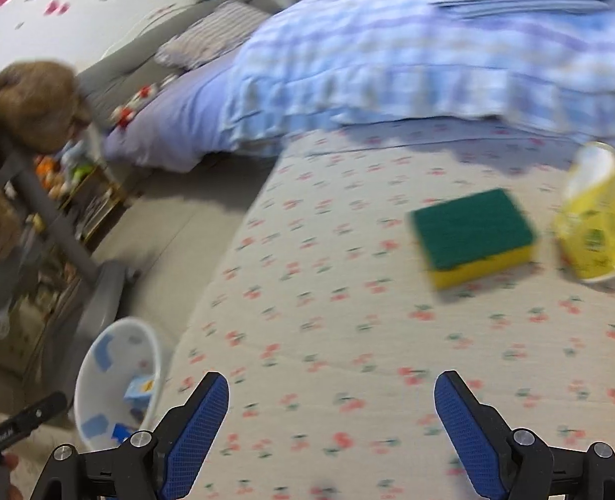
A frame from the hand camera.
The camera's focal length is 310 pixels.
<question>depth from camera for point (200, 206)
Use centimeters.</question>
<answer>Around 109.4 centimeters.</answer>
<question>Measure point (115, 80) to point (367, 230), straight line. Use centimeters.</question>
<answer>Around 171.1 centimeters.</answer>
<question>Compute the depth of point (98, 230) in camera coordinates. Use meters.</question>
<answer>Around 1.484 meters.</answer>
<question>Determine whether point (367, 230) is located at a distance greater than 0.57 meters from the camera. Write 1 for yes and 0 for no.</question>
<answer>0</answer>
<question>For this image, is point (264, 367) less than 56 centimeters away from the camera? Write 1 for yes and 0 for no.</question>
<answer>1</answer>
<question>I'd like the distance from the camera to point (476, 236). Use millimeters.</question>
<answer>Around 189 millimeters.</answer>
